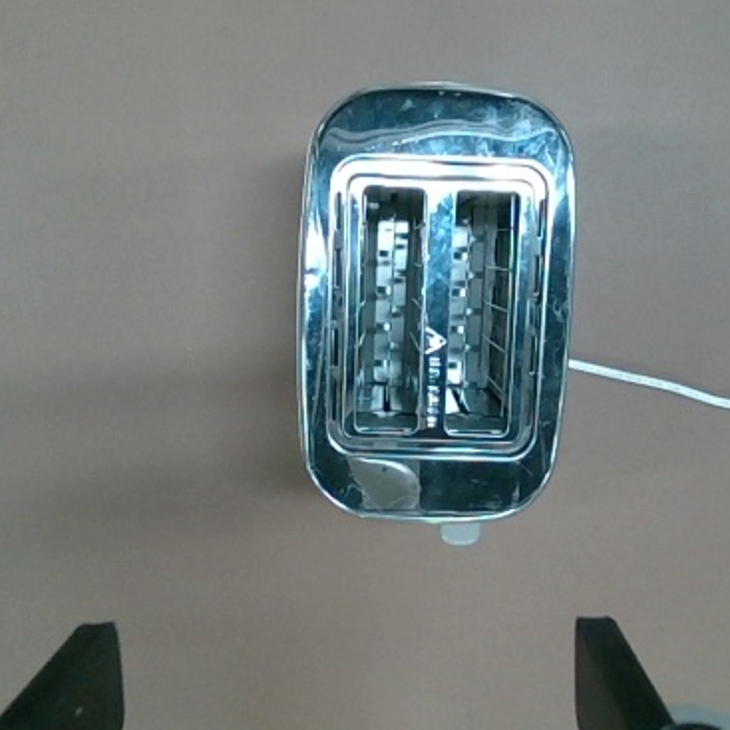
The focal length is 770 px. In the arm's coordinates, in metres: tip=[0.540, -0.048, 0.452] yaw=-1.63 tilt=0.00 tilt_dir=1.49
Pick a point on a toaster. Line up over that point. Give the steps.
Toaster: at (438, 353)
Going straight down, the gripper lands at: (377, 397)
Offset right in the image ≈ 0.036 m
Offset up in the image ≈ 0.026 m
Image right, in the arm's axes = (cos(yaw), sin(yaw)) = (cos(-1.63), sin(-1.63)) = (-0.059, -0.998)
Image up, in the arm's axes = (-sin(yaw), cos(yaw)) = (0.998, -0.059)
Move = offset right · image right + offset up · image up = 0.036 · (-0.059, -0.998) + 0.026 · (0.998, -0.059) = (0.024, -0.037) m
Target = tip + move = (0.540, -0.048) + (0.024, -0.037) = (0.564, -0.085) m
Distance to move = √(0.024² + (-0.037)²) = 0.044 m
Lined up before moving (within 0.02 m)? 0.044 ≥ 0.02, so no
